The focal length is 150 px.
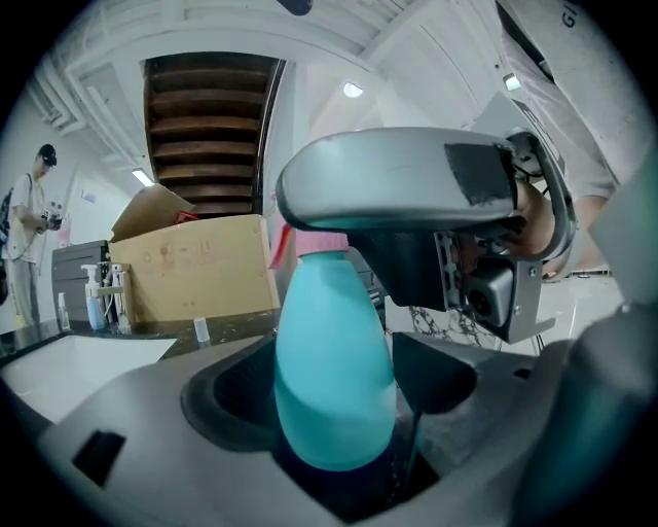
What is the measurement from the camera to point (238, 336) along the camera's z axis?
0.266 metres

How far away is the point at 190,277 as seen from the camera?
1.087 feet

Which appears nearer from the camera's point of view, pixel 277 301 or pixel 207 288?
pixel 207 288

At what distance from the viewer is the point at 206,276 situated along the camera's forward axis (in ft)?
1.150

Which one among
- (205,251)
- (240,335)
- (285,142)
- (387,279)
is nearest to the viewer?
(387,279)

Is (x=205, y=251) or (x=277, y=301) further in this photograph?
(x=277, y=301)

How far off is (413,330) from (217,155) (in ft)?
7.363

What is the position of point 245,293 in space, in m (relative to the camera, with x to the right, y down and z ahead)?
(-0.245, 0.093, 0.405)

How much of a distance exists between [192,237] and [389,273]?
1.514 feet

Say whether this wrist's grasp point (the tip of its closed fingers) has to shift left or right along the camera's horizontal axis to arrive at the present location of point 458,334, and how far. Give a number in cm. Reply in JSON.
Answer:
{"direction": "right", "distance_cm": 39.3}

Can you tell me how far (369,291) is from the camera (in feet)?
3.276

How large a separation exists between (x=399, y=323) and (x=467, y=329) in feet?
0.917

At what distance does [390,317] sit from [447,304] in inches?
23.58

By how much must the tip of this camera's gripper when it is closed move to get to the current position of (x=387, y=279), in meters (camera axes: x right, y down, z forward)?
(0.036, -0.039, 0.009)

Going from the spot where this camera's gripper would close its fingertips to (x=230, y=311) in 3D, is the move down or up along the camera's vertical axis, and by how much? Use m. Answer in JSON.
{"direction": "down", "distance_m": 0.091}

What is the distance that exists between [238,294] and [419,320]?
61.9 cm

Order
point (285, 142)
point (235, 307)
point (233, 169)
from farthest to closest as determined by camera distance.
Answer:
point (233, 169)
point (285, 142)
point (235, 307)

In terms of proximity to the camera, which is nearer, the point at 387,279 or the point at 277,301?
the point at 387,279

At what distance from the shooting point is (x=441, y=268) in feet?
0.368

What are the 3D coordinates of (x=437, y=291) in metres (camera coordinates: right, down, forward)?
(0.090, 0.026, 0.116)

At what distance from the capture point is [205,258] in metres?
0.345

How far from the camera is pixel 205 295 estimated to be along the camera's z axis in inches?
13.94

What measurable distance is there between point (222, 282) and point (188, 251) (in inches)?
4.87

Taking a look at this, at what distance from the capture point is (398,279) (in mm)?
118

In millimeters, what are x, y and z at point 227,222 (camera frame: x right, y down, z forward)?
(-275, -102, 362)

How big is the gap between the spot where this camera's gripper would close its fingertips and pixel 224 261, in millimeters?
396

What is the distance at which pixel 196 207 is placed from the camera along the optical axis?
1.642 metres
